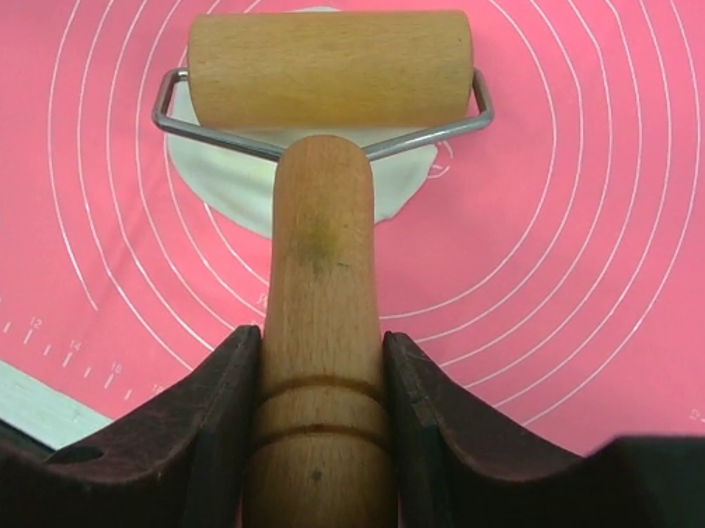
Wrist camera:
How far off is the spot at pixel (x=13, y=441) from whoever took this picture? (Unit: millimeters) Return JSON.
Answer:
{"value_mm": 248}
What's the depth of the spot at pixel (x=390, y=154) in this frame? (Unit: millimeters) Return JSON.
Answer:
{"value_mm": 219}
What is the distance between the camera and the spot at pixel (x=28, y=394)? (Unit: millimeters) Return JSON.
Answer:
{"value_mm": 247}
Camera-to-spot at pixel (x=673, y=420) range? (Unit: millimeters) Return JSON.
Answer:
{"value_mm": 254}
